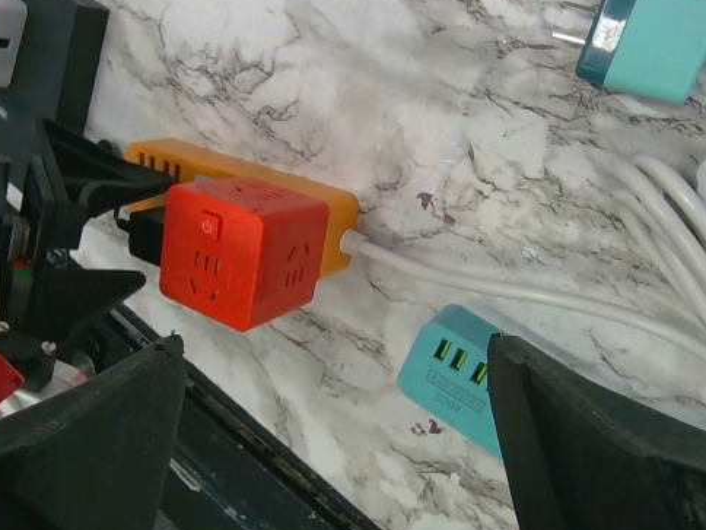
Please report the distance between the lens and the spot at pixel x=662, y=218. Approx. 22.7 centimeters
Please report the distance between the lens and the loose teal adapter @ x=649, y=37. Approx. 22.0 centimeters
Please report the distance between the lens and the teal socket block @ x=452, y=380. Approx. 29.3 centimeters
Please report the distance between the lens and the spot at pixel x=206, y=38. Approx. 36.0 centimeters
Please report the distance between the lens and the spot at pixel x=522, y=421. Approx. 11.8 centimeters
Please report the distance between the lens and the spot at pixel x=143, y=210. Approx. 32.1 centimeters
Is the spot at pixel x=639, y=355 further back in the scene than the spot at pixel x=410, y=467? Nope
